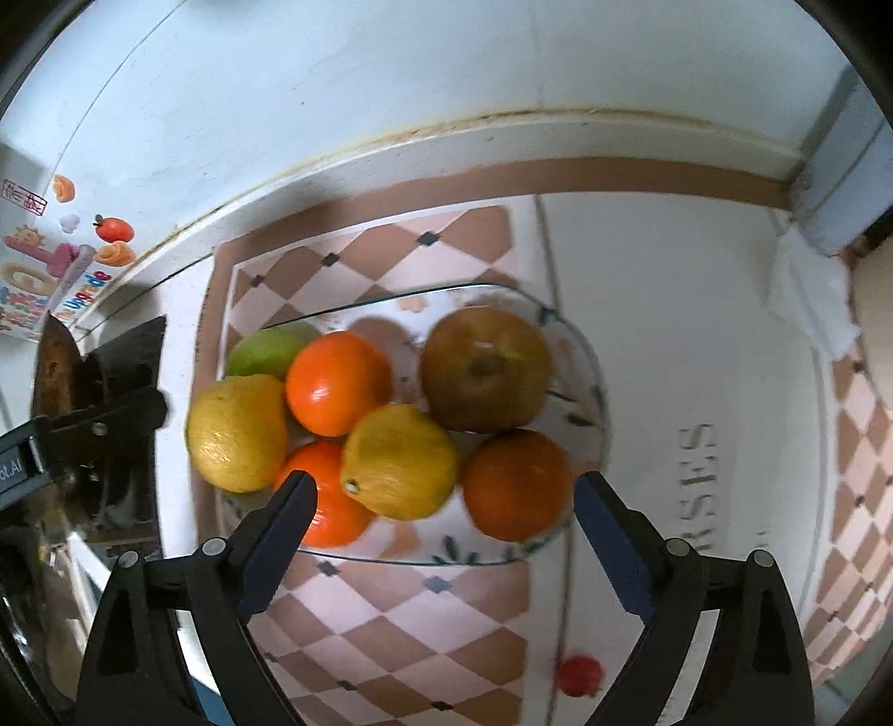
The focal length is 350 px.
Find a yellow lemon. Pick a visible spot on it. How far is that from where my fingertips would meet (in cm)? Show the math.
Where the fingertips would meet: pixel (447, 474), depth ≈ 12.9 cm
Yellow lemon: pixel (398, 462), depth ≈ 14.0 cm
Ahead = object depth - fingertip depth = 14.0 - 12.9 = 1.1 cm
Right of the fingertips ≈ -2.0 cm
Down from the fingertips ≈ -0.2 cm
Distance = √(ahead² + right² + down²) = √(1.1² + (-2.0)² + (-0.2)²) = 2.3 cm
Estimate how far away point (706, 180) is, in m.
0.188
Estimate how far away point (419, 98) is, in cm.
17.7
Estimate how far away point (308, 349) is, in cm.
17.2
